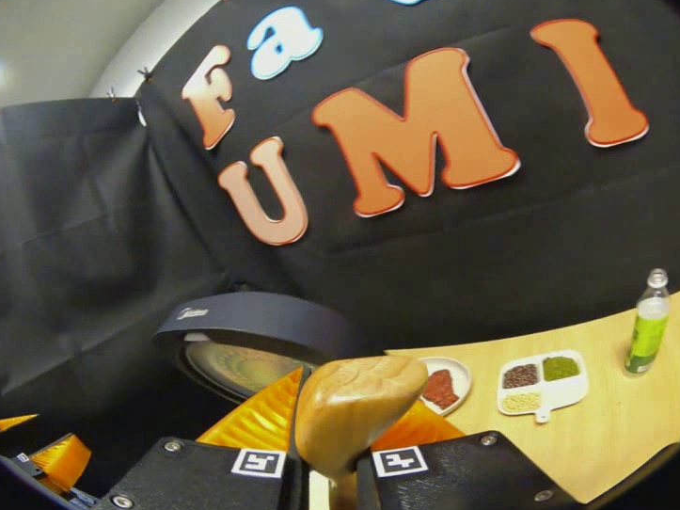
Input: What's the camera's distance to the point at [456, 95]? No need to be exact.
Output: 46 cm
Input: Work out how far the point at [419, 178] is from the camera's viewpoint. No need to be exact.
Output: 58 cm
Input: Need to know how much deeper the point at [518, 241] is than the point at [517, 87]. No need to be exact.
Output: 13 cm
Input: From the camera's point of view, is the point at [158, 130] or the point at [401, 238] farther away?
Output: the point at [158, 130]
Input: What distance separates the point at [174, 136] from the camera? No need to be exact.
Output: 87 cm
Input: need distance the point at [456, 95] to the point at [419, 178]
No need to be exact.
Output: 21 cm
